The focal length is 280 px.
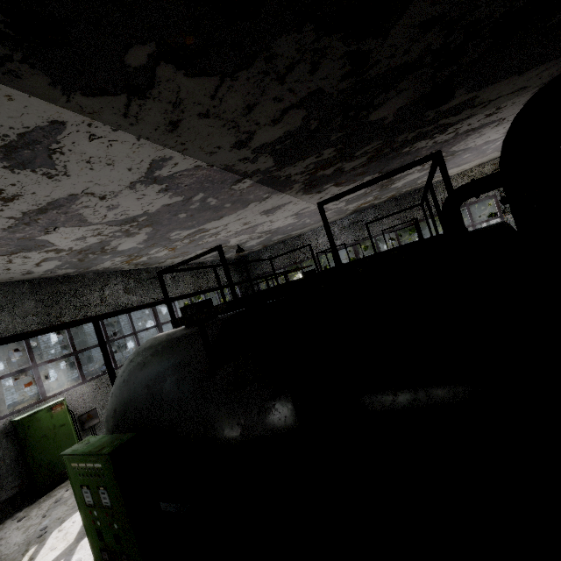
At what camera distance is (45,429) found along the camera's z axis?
9.05 meters

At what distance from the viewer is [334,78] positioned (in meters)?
4.51

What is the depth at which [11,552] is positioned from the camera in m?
6.43

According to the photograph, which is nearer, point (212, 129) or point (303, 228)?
point (212, 129)

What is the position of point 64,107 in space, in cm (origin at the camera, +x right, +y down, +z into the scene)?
(-266, -213, 346)

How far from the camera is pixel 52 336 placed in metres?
30.2

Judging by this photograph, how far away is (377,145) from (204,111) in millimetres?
5425

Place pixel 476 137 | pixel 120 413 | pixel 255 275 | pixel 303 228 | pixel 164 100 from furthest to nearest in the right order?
1. pixel 255 275
2. pixel 303 228
3. pixel 476 137
4. pixel 120 413
5. pixel 164 100

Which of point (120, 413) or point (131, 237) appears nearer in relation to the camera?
point (120, 413)

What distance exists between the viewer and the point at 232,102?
4309mm

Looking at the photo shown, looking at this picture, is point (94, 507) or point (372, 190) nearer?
point (94, 507)

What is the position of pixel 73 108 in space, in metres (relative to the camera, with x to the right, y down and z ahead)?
(-2.60, -2.16, 3.51)

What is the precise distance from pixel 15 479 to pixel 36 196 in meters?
9.00

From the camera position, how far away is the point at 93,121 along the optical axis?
12.5 feet

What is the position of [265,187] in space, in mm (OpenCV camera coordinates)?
(-460, -2798, 8406)

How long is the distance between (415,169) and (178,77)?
11225 millimetres

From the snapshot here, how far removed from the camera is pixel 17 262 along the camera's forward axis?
815cm

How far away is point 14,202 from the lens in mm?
5113

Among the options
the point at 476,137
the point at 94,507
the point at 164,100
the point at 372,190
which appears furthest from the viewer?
the point at 372,190

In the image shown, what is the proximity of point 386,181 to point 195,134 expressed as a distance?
391 inches

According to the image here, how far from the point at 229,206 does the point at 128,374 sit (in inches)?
226

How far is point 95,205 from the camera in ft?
20.4

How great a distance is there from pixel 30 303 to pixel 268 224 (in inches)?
386
